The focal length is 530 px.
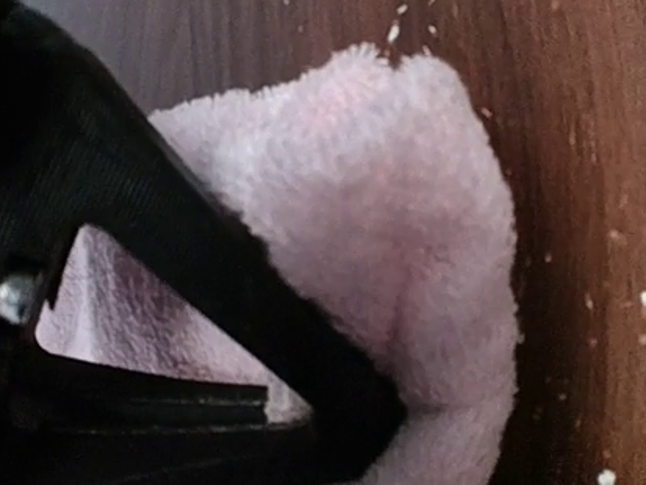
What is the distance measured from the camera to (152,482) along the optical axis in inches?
2.42

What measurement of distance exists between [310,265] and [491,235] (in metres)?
0.02

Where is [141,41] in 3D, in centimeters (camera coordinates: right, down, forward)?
(-5.8, -6.4, 15.3)

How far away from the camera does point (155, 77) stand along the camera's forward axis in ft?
0.49

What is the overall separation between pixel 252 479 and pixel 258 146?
0.153 ft

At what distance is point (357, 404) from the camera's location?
0.07 metres

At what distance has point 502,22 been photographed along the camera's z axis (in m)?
0.08

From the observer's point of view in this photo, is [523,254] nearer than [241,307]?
No

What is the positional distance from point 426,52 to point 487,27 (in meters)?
0.01

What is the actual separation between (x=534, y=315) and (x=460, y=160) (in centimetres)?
3.2

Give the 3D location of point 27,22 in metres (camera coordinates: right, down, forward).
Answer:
(-0.024, -0.018, 0.036)

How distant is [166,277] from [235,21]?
0.09m

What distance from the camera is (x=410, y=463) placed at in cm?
7.4

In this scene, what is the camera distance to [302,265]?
0.207ft

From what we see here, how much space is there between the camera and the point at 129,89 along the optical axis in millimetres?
159

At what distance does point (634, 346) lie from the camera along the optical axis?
0.07 m

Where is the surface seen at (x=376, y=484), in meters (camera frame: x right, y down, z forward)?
(0.008, 0.037, 0.075)

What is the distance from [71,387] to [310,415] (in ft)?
0.12

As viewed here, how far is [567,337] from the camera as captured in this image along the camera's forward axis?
7.6 cm

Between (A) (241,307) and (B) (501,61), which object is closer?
(A) (241,307)
